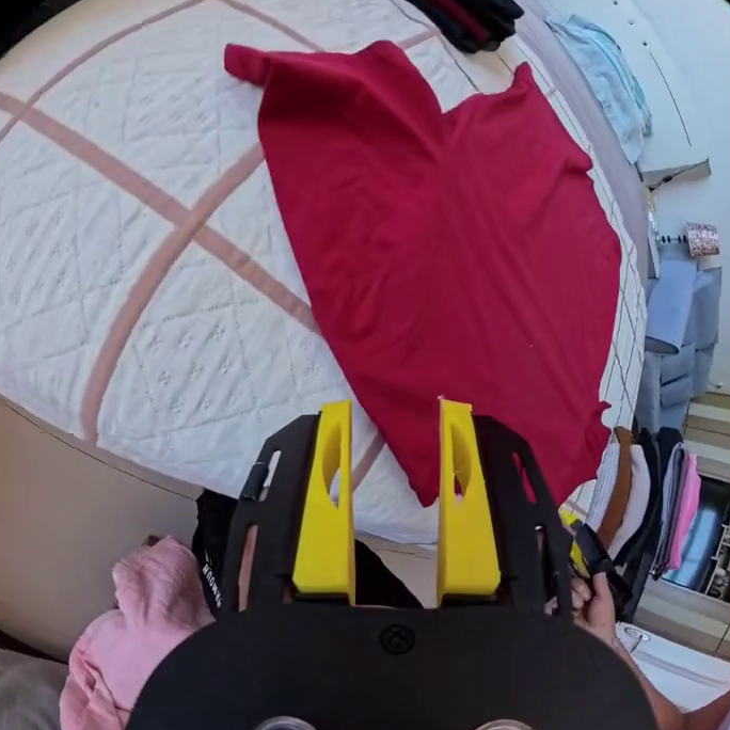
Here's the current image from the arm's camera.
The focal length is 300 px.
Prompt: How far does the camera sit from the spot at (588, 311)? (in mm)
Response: 601

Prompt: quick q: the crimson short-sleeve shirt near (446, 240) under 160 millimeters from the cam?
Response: no

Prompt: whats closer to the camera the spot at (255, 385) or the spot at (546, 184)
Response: spot at (255, 385)

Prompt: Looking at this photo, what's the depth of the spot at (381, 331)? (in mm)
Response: 309

